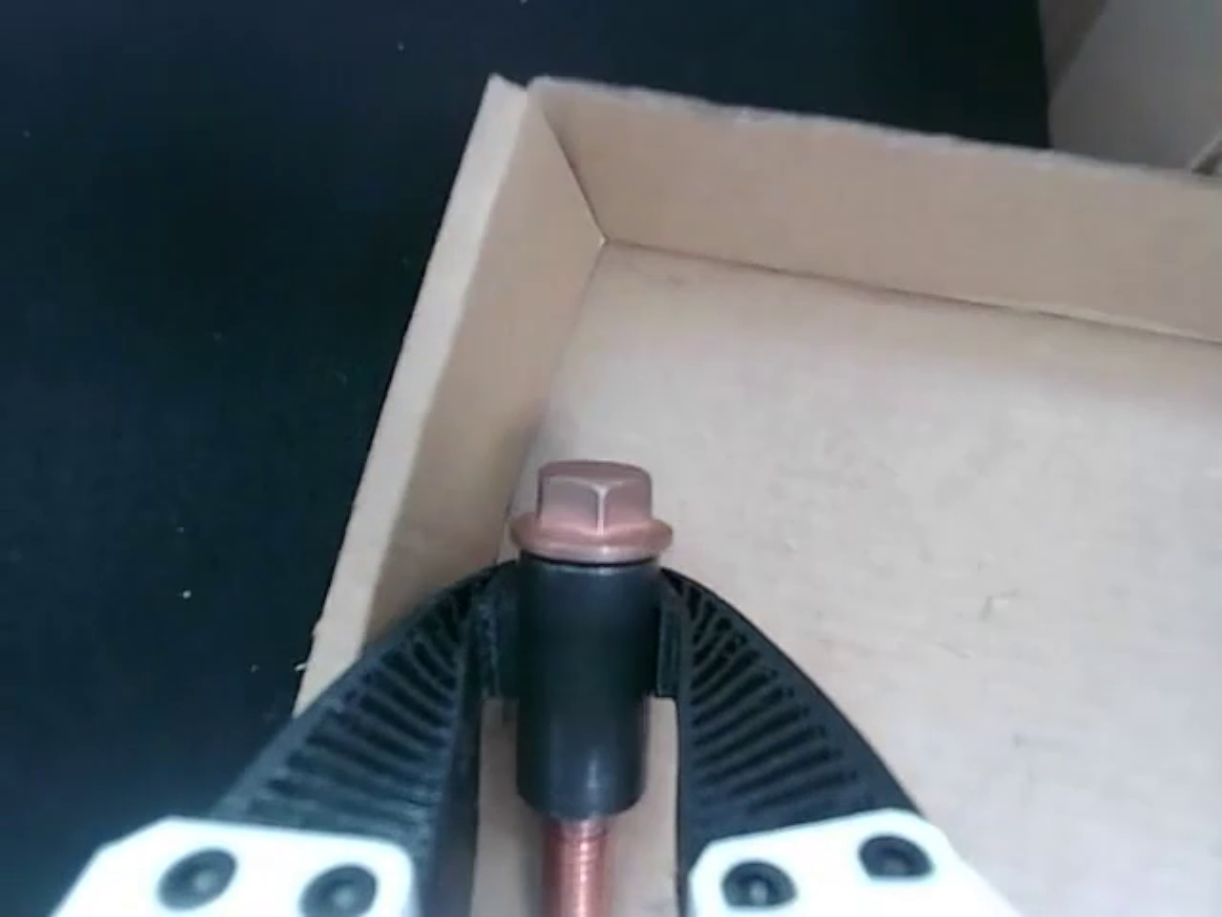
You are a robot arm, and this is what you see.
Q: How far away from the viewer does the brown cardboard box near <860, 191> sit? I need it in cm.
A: In camera coordinates, the brown cardboard box near <860, 191> has a depth of 12.2 centimetres.
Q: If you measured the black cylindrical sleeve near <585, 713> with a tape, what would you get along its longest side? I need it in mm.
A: The longest visible dimension of the black cylindrical sleeve near <585, 713> is 34 millimetres.
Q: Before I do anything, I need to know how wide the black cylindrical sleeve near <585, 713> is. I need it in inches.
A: Width-wise, the black cylindrical sleeve near <585, 713> comes in at 0.7 inches.
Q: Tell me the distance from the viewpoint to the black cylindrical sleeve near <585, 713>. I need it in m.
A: The black cylindrical sleeve near <585, 713> sits 0.116 metres from the camera.
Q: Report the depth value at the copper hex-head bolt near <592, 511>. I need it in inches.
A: The camera sees the copper hex-head bolt near <592, 511> at a depth of 4.5 inches.
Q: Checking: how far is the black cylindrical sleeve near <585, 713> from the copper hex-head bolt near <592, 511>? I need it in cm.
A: The 3D distance between the black cylindrical sleeve near <585, 713> and the copper hex-head bolt near <592, 511> comes to 2.7 centimetres.
